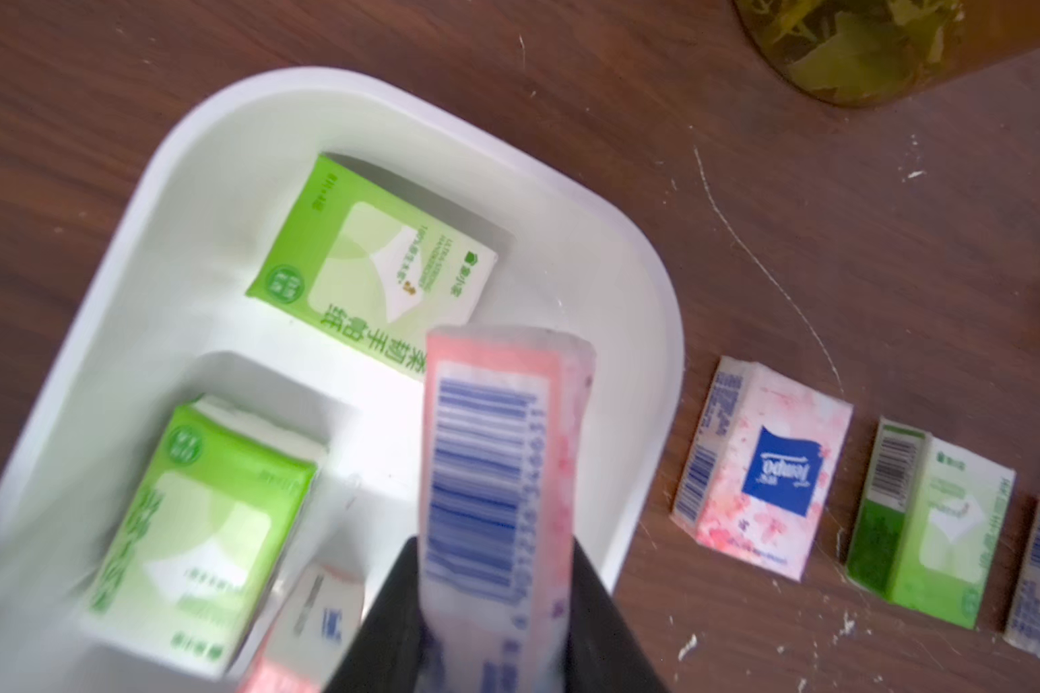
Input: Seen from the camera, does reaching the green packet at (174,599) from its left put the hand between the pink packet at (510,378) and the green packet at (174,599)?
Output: no
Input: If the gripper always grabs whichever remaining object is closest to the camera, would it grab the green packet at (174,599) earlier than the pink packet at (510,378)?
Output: no
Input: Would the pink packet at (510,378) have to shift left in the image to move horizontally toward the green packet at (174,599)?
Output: yes
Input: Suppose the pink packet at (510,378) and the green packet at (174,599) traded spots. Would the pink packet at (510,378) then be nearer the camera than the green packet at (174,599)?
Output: no
